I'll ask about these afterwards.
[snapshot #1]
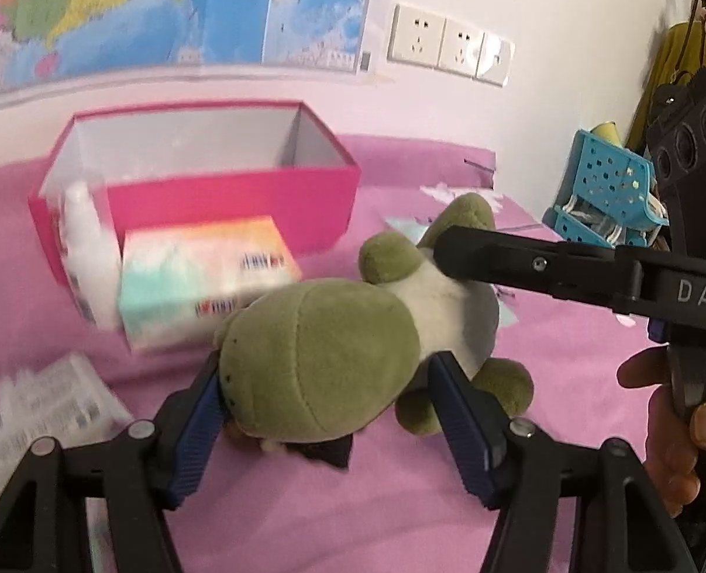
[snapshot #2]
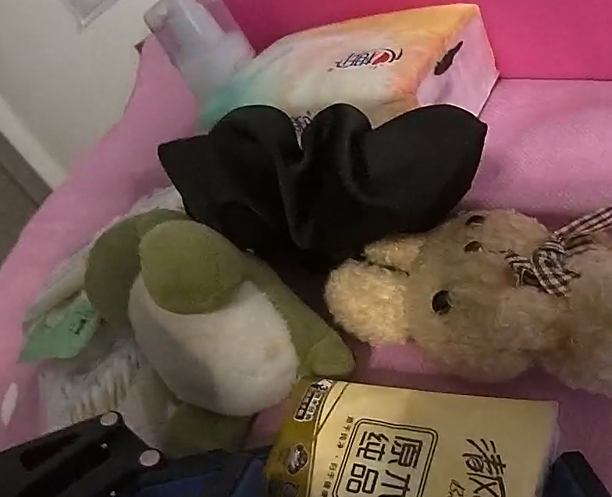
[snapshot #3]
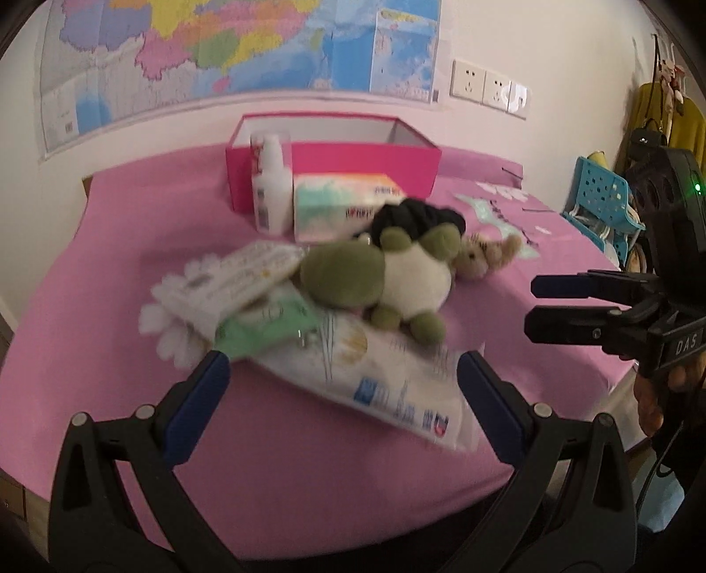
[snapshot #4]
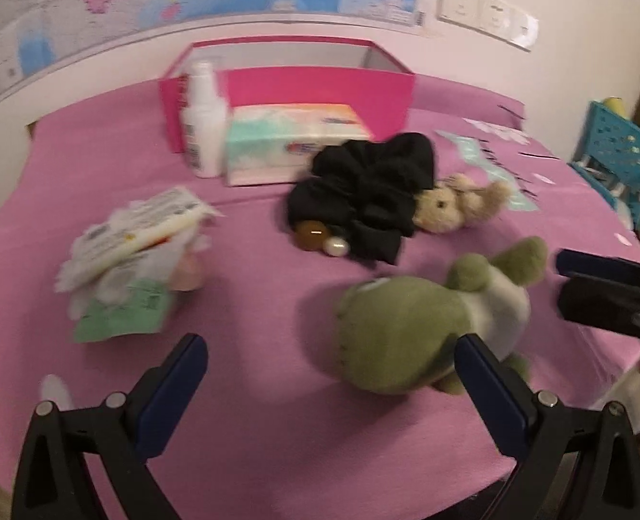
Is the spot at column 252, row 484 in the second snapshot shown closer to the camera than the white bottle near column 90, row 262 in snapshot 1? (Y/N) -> Y
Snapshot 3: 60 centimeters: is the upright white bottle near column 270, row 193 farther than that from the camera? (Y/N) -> N
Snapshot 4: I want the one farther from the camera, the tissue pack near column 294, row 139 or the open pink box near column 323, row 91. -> The open pink box
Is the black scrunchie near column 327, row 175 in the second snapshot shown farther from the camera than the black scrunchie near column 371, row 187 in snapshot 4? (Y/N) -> N
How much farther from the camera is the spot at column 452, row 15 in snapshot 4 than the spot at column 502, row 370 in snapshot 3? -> 17.2 centimeters
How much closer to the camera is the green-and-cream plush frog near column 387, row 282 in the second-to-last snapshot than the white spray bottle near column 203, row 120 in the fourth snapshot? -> 3.3 centimeters
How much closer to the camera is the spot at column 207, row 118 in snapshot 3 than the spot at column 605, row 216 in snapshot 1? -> 34.6 centimeters
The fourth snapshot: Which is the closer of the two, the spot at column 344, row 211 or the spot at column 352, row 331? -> The spot at column 352, row 331
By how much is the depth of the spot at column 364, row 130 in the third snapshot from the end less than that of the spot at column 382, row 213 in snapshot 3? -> 7.6 centimeters
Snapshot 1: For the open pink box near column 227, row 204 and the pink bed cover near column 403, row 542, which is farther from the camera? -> The open pink box
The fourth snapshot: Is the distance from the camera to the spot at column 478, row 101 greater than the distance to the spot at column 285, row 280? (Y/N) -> Y
